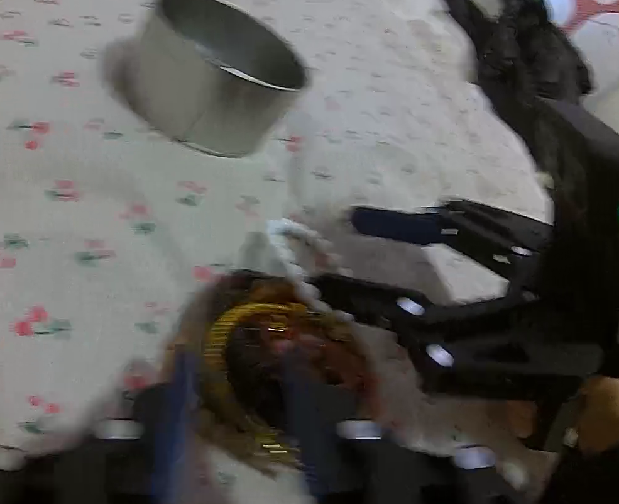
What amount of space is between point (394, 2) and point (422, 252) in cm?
71.6

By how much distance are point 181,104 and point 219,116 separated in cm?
1.9

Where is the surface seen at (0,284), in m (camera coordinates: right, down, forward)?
(-0.099, 0.010, 0.096)

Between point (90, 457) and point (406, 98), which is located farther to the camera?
point (406, 98)

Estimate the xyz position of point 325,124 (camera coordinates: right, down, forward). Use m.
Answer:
(0.014, -0.090, 0.268)

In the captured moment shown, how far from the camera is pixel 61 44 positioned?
0.505 feet

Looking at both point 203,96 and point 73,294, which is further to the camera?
point 203,96

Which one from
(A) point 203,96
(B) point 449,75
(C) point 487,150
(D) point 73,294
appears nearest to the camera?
(D) point 73,294

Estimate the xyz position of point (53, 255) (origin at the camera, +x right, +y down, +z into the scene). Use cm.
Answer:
(-8.8, 0.1, 11.4)

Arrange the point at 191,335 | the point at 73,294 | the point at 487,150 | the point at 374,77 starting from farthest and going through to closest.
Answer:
the point at 487,150 → the point at 374,77 → the point at 191,335 → the point at 73,294

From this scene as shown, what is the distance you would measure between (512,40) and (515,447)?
3.080ft

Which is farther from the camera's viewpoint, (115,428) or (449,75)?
(449,75)

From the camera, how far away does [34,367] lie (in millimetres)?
92

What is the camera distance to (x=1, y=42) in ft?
0.417

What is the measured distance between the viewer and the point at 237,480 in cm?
11.3

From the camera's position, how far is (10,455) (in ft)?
0.190

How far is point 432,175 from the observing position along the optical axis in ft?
1.141

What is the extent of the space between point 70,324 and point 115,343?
0.056ft

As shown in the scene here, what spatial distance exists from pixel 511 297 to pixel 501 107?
829mm

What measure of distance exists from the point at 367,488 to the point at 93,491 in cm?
5.2

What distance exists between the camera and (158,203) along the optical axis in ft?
0.501

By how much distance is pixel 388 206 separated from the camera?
0.901ft

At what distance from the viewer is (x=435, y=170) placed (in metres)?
0.353
